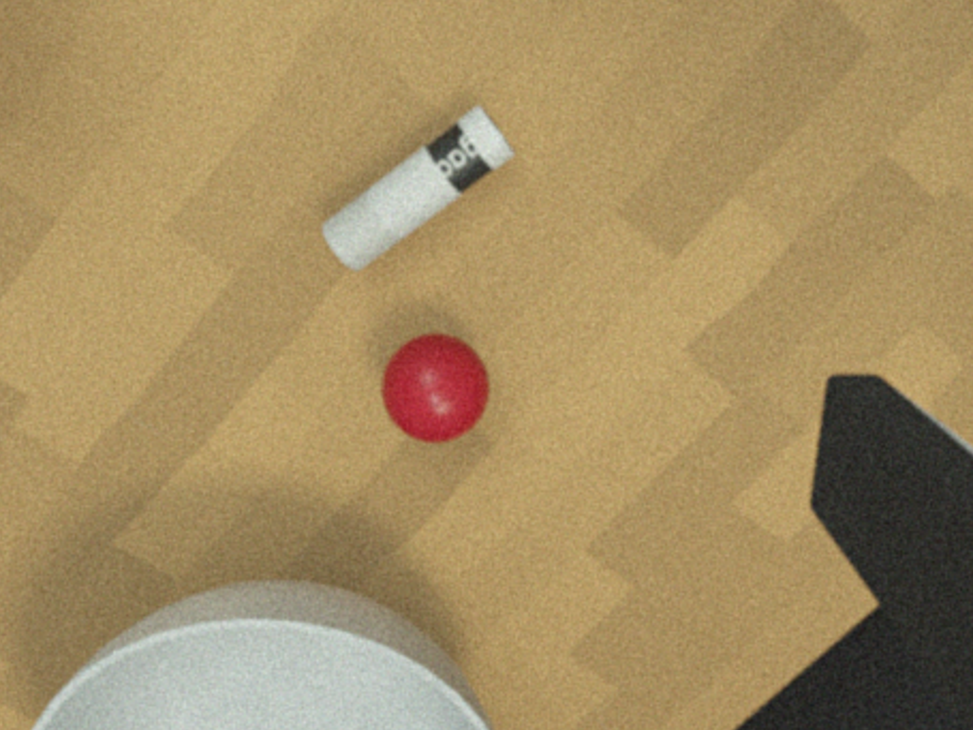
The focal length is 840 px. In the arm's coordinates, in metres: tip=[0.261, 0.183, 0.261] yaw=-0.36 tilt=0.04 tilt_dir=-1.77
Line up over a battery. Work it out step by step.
Battery: pixel (418, 189)
Spot straight below the gripper: (424, 136)
Offset right in the image ≈ -0.002 m
Offset up in the image ≈ -0.015 m
Image right, in the arm's axes = (cos(yaw), sin(yaw)) = (cos(-0.36), sin(-0.36)) = (0.936, -0.352)
Image up, in the arm's axes = (-sin(yaw), cos(yaw)) = (0.352, 0.936)
Move = offset right × image right + offset up × image up = -0.002 × (0.936, -0.352) + (-0.015) × (0.352, 0.936) = (-0.007, -0.013) m
New position = tip + move = (0.261, 0.183) + (-0.007, -0.013) = (0.254, 0.170) m
Length of the move = √((-0.007)² + (-0.013)²) = 0.015 m
Lined up before the move (within 0.02 m)? 0.015 < 0.02, so yes
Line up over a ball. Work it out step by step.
Ball: pixel (435, 388)
Spot straight below the gripper: (424, 136)
Offset right in the image ≈ 0.005 m
Offset up in the image ≈ -0.081 m
Image right, in the arm's axes = (cos(yaw), sin(yaw)) = (cos(-0.36), sin(-0.36)) = (0.936, -0.352)
Image up, in the arm's axes = (-sin(yaw), cos(yaw)) = (0.352, 0.936)
Move = offset right × image right + offset up × image up = 0.005 × (0.936, -0.352) + (-0.081) × (0.352, 0.936) = (-0.024, -0.078) m
New position = tip + move = (0.261, 0.183) + (-0.024, -0.078) = (0.237, 0.105) m
Length of the move = √((-0.024)² + (-0.078)²) = 0.082 m
Lined up before the move (within 0.02 m)? 0.082 ≥ 0.02, so no
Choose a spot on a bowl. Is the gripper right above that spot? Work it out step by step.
Bowl: pixel (268, 686)
Spot straight below the gripper: (424, 136)
Offset right in the image ≈ -0.068 m
Offset up in the image ≈ -0.242 m
Image right, in the arm's axes = (cos(yaw), sin(yaw)) = (cos(-0.36), sin(-0.36)) = (0.936, -0.352)
Image up, in the arm's axes = (-sin(yaw), cos(yaw)) = (0.352, 0.936)
Move = offset right × image right + offset up × image up = -0.068 × (0.936, -0.352) + (-0.242) × (0.352, 0.936) = (-0.149, -0.203) m
New position = tip + move = (0.261, 0.183) + (-0.149, -0.203) = (0.112, -0.020) m
Length of the move = √((-0.149)² + (-0.203)²) = 0.252 m
Lined up (within 0.02 m)? 0.252 ≥ 0.02, so no
